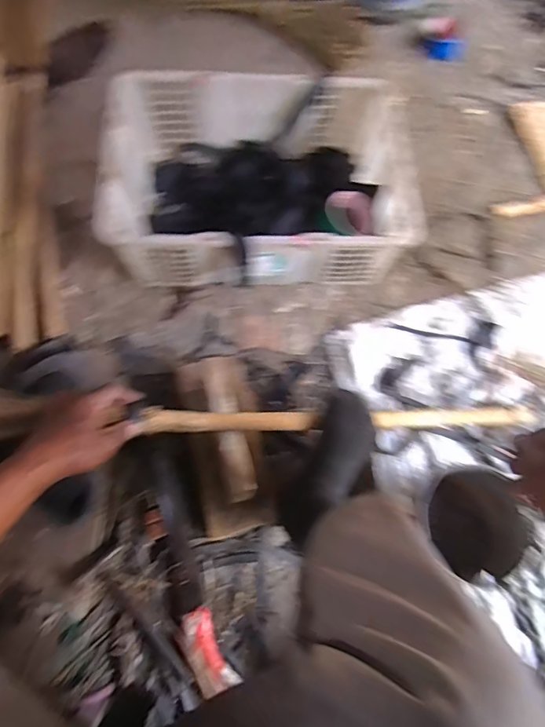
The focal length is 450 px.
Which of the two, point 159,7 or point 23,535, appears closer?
point 23,535

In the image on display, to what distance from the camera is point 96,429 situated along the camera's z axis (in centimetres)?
49.5

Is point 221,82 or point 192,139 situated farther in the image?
point 192,139

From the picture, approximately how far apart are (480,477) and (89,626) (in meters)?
0.585

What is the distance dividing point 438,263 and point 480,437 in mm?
335

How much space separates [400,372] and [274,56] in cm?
78.5

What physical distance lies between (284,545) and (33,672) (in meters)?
0.360

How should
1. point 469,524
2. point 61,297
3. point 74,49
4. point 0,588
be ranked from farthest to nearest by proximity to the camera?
point 74,49 → point 61,297 → point 469,524 → point 0,588

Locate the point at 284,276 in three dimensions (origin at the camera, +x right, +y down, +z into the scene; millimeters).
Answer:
(20, -146, 758)

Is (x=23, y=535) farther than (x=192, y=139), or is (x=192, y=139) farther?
(x=192, y=139)

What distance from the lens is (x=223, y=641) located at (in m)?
0.615

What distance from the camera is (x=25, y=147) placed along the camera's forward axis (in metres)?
0.835

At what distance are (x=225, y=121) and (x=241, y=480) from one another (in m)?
0.635

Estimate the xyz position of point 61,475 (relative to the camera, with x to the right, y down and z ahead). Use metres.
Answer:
(-0.210, 0.111, 0.449)

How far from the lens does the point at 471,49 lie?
1.001m

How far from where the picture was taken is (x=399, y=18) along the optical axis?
1008 millimetres

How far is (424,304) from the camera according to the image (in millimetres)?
811

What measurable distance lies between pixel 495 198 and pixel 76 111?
2.830 feet

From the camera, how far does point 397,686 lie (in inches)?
10.75

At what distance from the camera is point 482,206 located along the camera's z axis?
0.883 meters

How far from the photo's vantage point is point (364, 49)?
96.1 cm

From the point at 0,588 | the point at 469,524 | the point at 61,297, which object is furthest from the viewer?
the point at 61,297

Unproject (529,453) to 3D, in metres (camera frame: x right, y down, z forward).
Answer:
(0.254, 0.089, 0.445)
